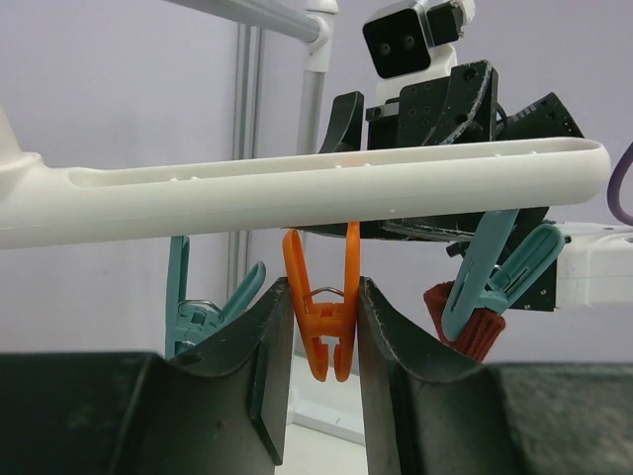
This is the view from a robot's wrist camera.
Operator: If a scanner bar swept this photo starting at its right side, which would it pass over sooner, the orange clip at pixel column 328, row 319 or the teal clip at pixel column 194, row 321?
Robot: The orange clip
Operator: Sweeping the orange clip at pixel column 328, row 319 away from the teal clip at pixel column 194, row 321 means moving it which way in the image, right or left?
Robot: Right
